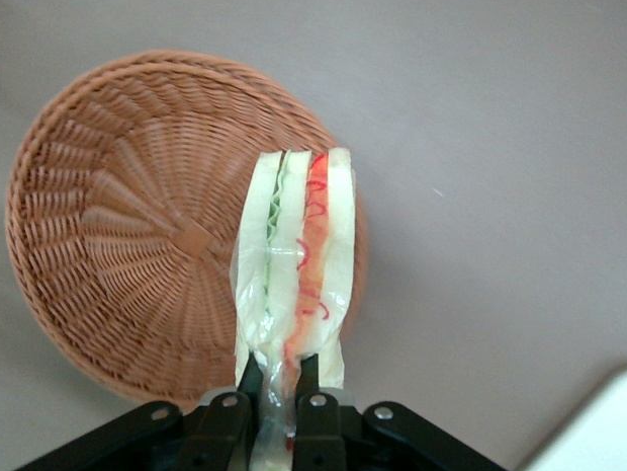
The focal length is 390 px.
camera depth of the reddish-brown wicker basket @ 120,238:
35.2 centimetres
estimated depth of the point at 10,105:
34.8 centimetres
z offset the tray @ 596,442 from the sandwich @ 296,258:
22.9 centimetres
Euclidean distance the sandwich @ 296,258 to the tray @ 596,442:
41.1 centimetres
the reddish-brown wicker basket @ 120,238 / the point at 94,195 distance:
4.4 centimetres
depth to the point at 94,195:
34.9 centimetres
